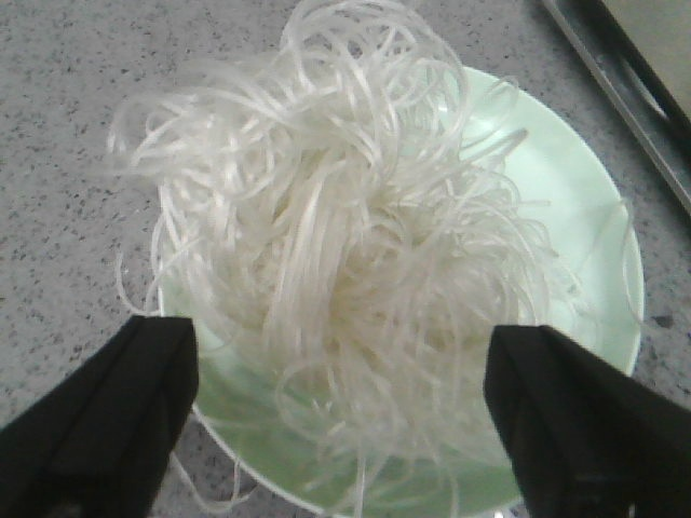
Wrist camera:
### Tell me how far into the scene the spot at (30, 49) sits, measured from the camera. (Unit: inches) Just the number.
11

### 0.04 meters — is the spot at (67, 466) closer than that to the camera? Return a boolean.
false

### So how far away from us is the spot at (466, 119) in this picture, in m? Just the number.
0.23

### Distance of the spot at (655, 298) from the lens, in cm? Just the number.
21

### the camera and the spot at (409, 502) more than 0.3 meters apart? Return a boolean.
false

